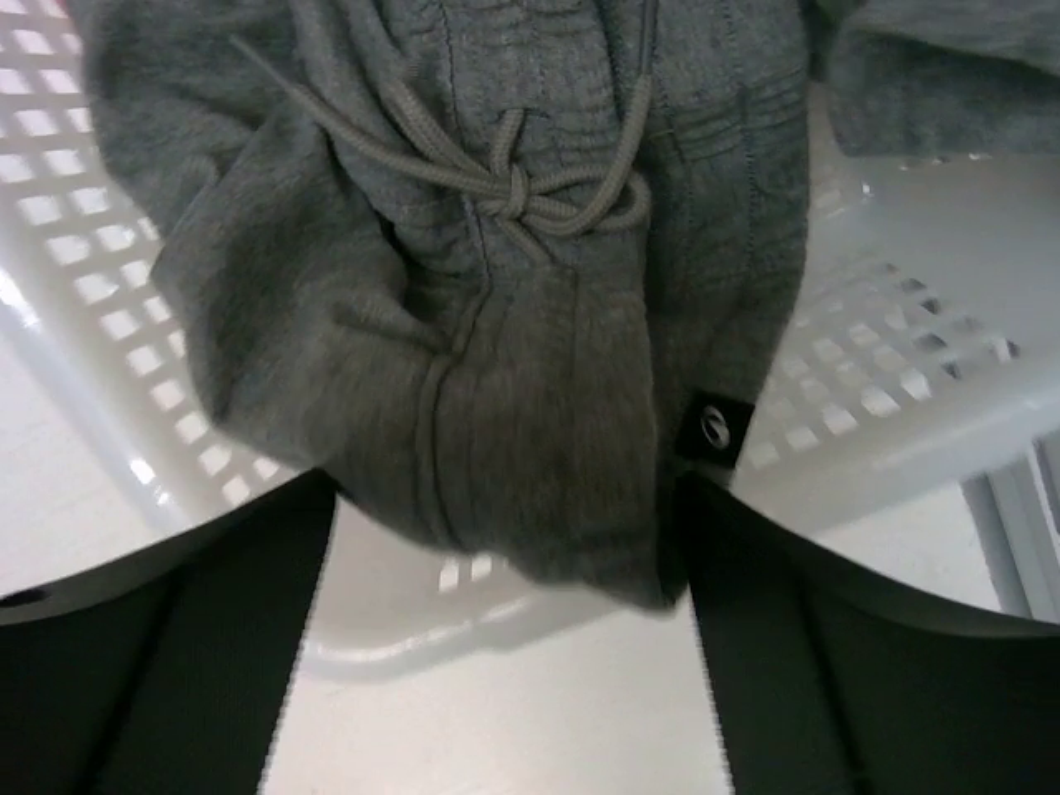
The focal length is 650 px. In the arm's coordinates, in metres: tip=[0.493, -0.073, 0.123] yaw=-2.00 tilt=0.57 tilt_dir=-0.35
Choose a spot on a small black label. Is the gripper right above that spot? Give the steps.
Small black label: at (717, 426)
Where the gripper would land: (503, 479)
Offset right in the image ~ 0.051 m
Offset up in the image ~ 0.009 m
Image right, in the arm's axes = (cos(yaw), sin(yaw)) = (cos(-2.00), sin(-2.00)) = (-0.416, -0.909)
Image up, in the arm's axes = (-sin(yaw), cos(yaw)) = (0.909, -0.416)
Move = offset right * image right + offset up * image up = 0.051 * (-0.416, -0.909) + 0.009 * (0.909, -0.416) = (-0.013, -0.050) m
New position = tip + move = (0.493, -0.073) + (-0.013, -0.050) = (0.480, -0.123) m
Length of the move = sqrt((-0.013)**2 + (-0.050)**2) = 0.052 m
Lined up (within 0.02 m)? 0.052 >= 0.02, so no
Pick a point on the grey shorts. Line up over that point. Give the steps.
Grey shorts: at (499, 348)
Where the gripper would land: (503, 479)
Offset right in the image ~ -0.003 m
Offset up in the image ~ 0.027 m
Image right, in the arm's axes = (cos(yaw), sin(yaw)) = (cos(-2.00), sin(-2.00)) = (-0.416, -0.909)
Image up, in the arm's axes = (-sin(yaw), cos(yaw)) = (0.909, -0.416)
Move = offset right * image right + offset up * image up = -0.003 * (-0.416, -0.909) + 0.027 * (0.909, -0.416) = (0.026, -0.009) m
New position = tip + move = (0.493, -0.073) + (0.026, -0.009) = (0.519, -0.082) m
Length of the move = sqrt(0.026**2 + (-0.009)**2) = 0.028 m
Lined up to begin with (within 0.02 m)? 0.028 >= 0.02, so no
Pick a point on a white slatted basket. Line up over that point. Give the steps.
White slatted basket: at (901, 390)
Where the gripper would land: (503, 479)
Offset right in the image ~ 0.098 m
Offset up in the image ~ 0.016 m
Image right, in the arm's axes = (cos(yaw), sin(yaw)) = (cos(-2.00), sin(-2.00)) = (-0.416, -0.909)
Image up, in the arm's axes = (-sin(yaw), cos(yaw)) = (0.909, -0.416)
Move = offset right * image right + offset up * image up = 0.098 * (-0.416, -0.909) + 0.016 * (0.909, -0.416) = (-0.026, -0.096) m
New position = tip + move = (0.493, -0.073) + (-0.026, -0.096) = (0.467, -0.169) m
Length of the move = sqrt((-0.026)**2 + (-0.096)**2) = 0.099 m
Lined up to begin with (within 0.02 m)? 0.099 >= 0.02, so no
